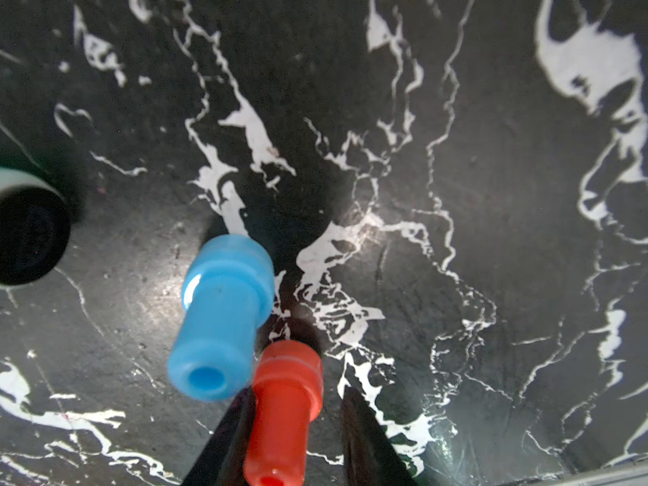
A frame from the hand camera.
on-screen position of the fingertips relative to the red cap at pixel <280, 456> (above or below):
Above.
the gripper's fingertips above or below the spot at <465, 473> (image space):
Above.
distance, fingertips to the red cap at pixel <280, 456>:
2.3 cm.
